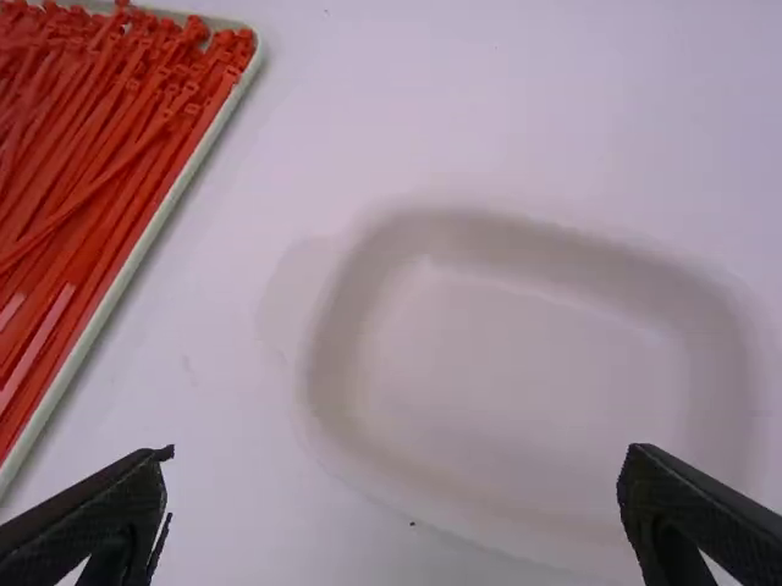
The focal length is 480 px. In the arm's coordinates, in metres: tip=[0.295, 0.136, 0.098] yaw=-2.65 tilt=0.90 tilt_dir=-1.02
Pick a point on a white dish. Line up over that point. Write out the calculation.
White dish: at (526, 355)
Going straight down, the gripper lands at: (417, 500)
Offset right in the picture ≈ 0.056 m
Offset up in the picture ≈ 0.068 m
Picture right, in the arm's axes = (cos(yaw), sin(yaw)) = (cos(-2.65), sin(-2.65)) = (-0.882, -0.472)
Picture up, in the arm's axes = (-sin(yaw), cos(yaw)) = (0.472, -0.882)
Move = offset right × picture right + offset up × picture up = 0.056 × (-0.882, -0.472) + 0.068 × (0.472, -0.882) = (-0.017, -0.086) m
Goal = tip + move = (0.295, 0.136) + (-0.017, -0.086) = (0.278, 0.050) m
Distance to move = √((-0.017)² + (-0.086)²) = 0.088 m
Lined up before the move (within 0.02 m)? 0.088 ≥ 0.02, so no
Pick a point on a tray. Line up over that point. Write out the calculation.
Tray: at (136, 250)
Going straight down, the gripper lands at: (417, 500)
Offset right in the picture ≈ -0.157 m
Offset up in the picture ≈ 0.134 m
Picture right, in the arm's axes = (cos(yaw), sin(yaw)) = (cos(-2.65), sin(-2.65)) = (-0.882, -0.472)
Picture up, in the arm's axes = (-sin(yaw), cos(yaw)) = (0.472, -0.882)
Move = offset right × picture right + offset up × picture up = -0.157 × (-0.882, -0.472) + 0.134 × (0.472, -0.882) = (0.202, -0.044) m
Goal = tip + move = (0.295, 0.136) + (0.202, -0.044) = (0.497, 0.092) m
Distance to move = √(0.202² + (-0.044)²) = 0.207 m
Lined up before the move (within 0.02 m)? 0.207 ≥ 0.02, so no
